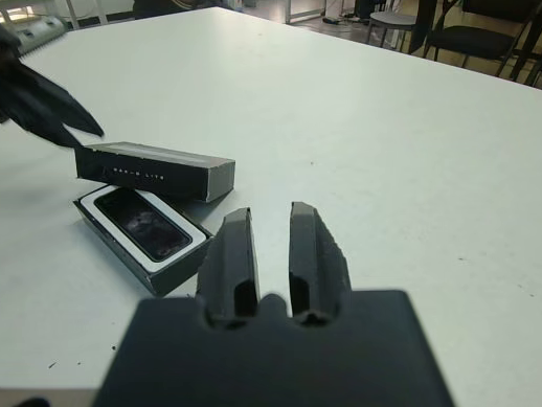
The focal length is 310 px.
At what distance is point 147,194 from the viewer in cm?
23.8

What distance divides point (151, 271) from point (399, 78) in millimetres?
451

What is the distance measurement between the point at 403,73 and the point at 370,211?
338mm

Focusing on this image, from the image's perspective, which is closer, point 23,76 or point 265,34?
point 23,76

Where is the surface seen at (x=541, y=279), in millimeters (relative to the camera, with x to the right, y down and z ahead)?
(181, 51, 197)

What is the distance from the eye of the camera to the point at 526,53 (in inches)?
64.99

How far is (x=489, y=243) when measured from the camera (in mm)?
223

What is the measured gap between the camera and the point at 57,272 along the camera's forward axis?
21.1cm

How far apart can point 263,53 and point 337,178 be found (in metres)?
0.384

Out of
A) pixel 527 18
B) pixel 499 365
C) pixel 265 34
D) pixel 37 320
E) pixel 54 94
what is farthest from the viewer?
pixel 527 18

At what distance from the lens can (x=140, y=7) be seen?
74.94 inches

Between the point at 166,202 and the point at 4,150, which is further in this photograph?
the point at 4,150

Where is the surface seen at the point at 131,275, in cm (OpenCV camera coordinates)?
(-9.3, 4.8, 20.7)

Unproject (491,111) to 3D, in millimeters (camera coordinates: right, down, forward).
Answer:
(275, -115, 387)

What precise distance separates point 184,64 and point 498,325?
543 millimetres

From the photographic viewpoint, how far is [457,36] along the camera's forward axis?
69.20 inches

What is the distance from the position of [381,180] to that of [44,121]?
289 millimetres

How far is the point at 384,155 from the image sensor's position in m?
0.315

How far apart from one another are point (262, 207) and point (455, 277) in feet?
0.491

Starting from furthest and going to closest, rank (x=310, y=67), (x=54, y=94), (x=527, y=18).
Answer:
(x=527, y=18), (x=310, y=67), (x=54, y=94)

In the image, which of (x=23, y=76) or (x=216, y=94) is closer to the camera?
(x=23, y=76)

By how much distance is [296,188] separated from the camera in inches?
10.88

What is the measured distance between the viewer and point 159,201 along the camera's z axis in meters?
0.232
